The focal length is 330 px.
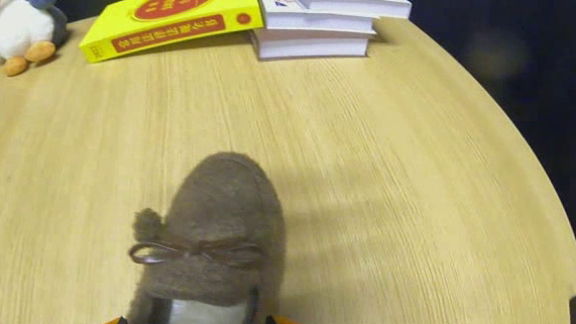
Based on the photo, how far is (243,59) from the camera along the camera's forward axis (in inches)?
16.58

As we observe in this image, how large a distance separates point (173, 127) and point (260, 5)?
0.795ft

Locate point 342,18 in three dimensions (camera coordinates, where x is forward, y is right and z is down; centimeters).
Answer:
(39.8, 8.4, -21.4)

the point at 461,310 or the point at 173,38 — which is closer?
the point at 461,310

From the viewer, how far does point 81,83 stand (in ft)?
1.25

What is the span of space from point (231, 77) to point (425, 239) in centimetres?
29.7

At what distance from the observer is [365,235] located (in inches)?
10.11

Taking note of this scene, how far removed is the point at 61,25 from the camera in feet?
1.43

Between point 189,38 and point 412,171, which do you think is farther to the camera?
point 189,38

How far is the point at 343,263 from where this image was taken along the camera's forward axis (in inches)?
9.40

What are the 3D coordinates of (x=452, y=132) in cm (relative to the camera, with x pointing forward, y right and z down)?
(35.3, 19.6, -4.2)

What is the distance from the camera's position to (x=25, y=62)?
0.40 meters

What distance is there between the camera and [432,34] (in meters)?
0.68

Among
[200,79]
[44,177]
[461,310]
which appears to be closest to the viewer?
[461,310]

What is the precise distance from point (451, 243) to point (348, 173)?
0.12m

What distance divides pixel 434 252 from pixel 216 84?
0.31 metres

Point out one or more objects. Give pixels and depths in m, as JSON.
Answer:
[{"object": "brown shoe", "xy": [206, 290], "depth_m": 0.129}]

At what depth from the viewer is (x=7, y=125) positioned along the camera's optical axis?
12.70 inches
